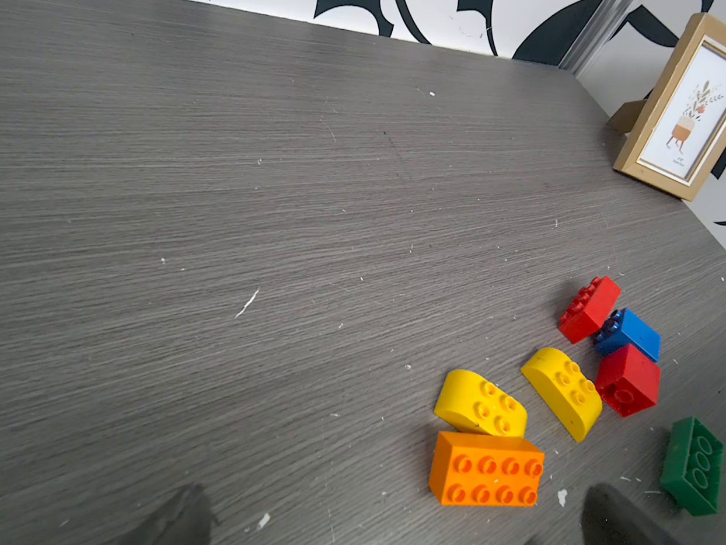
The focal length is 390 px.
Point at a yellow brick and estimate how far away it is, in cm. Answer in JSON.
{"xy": [552, 372], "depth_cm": 29.3}
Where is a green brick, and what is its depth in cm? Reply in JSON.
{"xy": [696, 451], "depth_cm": 31.0}
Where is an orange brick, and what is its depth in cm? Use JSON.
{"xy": [486, 470], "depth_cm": 22.0}
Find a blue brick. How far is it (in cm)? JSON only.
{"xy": [622, 332], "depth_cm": 32.9}
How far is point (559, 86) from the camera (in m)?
0.67
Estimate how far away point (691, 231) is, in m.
0.57
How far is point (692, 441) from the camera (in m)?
0.31
